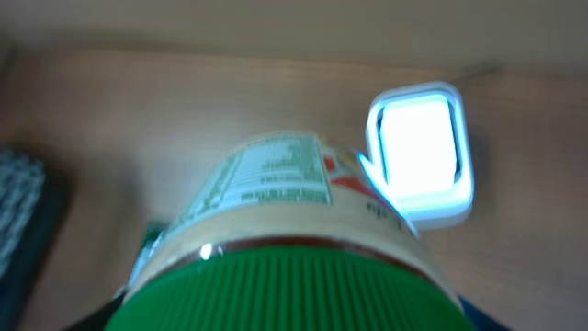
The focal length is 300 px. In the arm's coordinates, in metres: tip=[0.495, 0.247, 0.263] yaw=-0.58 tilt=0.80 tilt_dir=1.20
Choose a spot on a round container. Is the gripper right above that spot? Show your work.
Round container: pixel (282, 207)
Going straight down, the gripper lands at: (342, 274)
Error right in the image ≈ 0.005 m, after correcting for the viewing angle (in raw pixels, the point is left of the landing spot)
Error up in the image ≈ 0.014 m
Image right, in the arm's axes = (cos(yaw), sin(yaw)) = (cos(-0.58), sin(-0.58)) = (0.836, -0.548)
Image up, in the arm's axes = (-sin(yaw), cos(yaw)) = (0.548, 0.836)
Move = error right × image right + error up × image up = 0.005 × (0.836, -0.548) + 0.014 × (0.548, 0.836) = (0.012, 0.009) m
New position = tip + move = (0.495, 0.247) + (0.012, 0.009) = (0.507, 0.256) m
Distance to move = √(0.012² + 0.009²) = 0.015 m
Lined up (within 0.02 m)? 0.015 < 0.02, so yes
